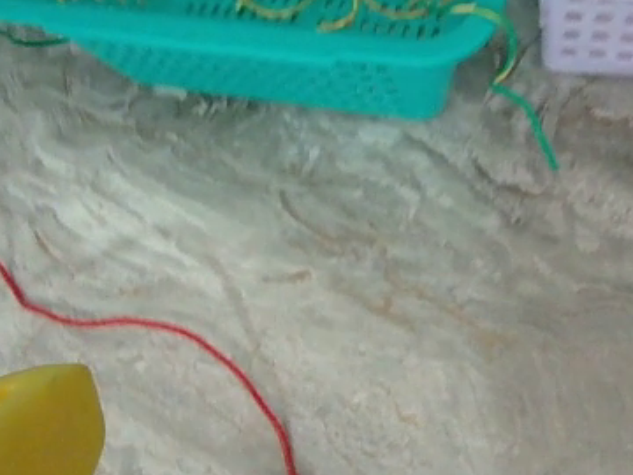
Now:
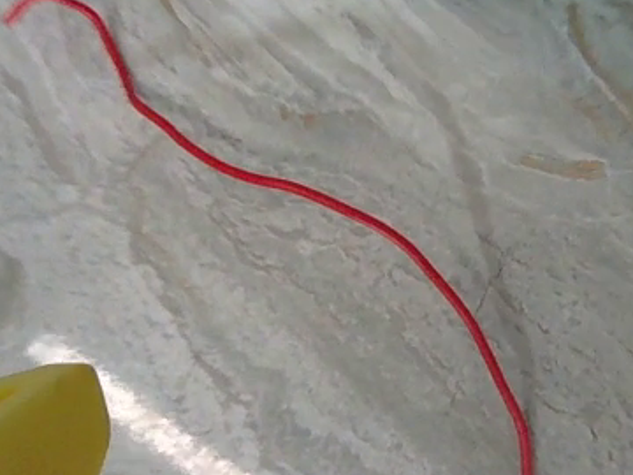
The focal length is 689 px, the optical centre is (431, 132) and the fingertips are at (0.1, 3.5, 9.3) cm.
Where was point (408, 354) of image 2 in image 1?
[210, 411]
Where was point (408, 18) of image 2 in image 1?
[191, 220]
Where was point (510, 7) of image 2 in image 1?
[248, 200]
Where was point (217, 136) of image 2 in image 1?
[79, 314]
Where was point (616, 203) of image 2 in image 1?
[319, 289]
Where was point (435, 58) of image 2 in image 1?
[208, 238]
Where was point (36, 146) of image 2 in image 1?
out of view
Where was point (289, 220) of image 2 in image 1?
[129, 352]
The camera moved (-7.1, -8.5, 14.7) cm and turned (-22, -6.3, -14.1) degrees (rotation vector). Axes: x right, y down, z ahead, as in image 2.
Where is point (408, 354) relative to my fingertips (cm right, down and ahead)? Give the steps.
Same point in image 1: (210, 411)
Lens distortion: small
Without the rotation = (210, 411) rotated by (22, 6.3, 14.1) degrees = (277, 84)
Parallax in y = 84 − 354 = -270 px
Pixels from centre = 84 − 132 = -48 px
Depth = (focal length × move down − pixels from centre × move ahead) / parallax = (689 × (-8.5) − (-48) × 14.7) / (-270) = (-5856.5 − (-705.6)) / (-270) = -5150.9 / (-270) = 19.1 cm
Right of the camera = (x − centre x) × depth / focal length = (408 − 431) × 19.1 / 689 = -0.6 cm
Down from the camera = (y − centre y) × depth / focal length = (354 − 132) × 19.1 / 689 = 6.2 cm
Offset = (right, down, depth) − fingertips = (-0.6, 6.2, 19.1) − (0.1, 3.5, 9.3) = (-0.7, 2.7, 9.8) cm
Is that point where the fingertips would close? no
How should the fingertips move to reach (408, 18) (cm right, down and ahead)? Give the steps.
Same point in image 1: (191, 220)
Lens distortion: small
Without the rotation = (191, 220) rotated by (22, 6.3, 14.1) degrees = (284, -99)
Parallax in x = 284 − 408 = -124 px
Pixels from centre = 284 − 431 = -147 px
Depth = (focal length × move right − pixels from centre × move ahead) / parallax = (689 × (-7.1) − (-147) × 14.7) / (-124) = (-4891.9 − (-2160.9)) / (-124) = -2731 / (-124) = 22.0 cm
Right of the camera = (x − centre x) × depth / focal length = (408 − 431) × 22.0 / 689 = -0.7 cm
Down from the camera = (y − centre y) × depth / focal length = (18 − 132) × 22.0 / 689 = -3.6 cm
Offset = (right, down, depth) − fingertips = (-0.7, -3.6, 22.0) − (0.1, 3.5, 9.3) = (-0.8, -7.1, 12.7) cm
Is that point where the fingertips would close? no
